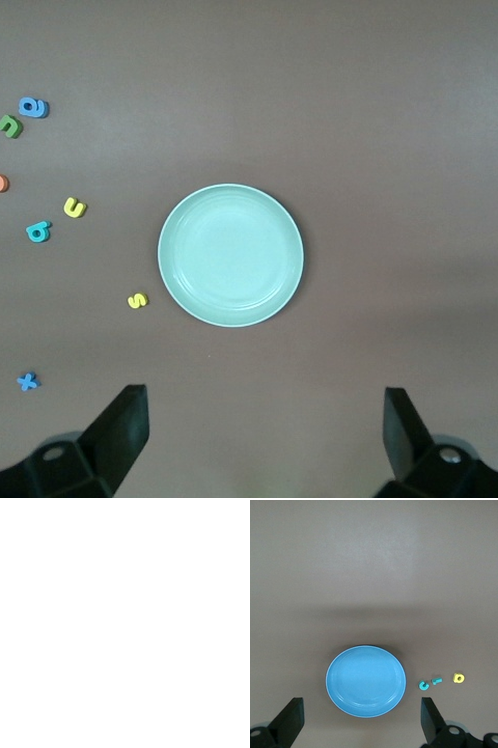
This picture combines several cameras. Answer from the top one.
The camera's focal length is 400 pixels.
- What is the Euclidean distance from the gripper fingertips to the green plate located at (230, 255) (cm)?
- About 41.3 cm from the green plate located at (230, 255).
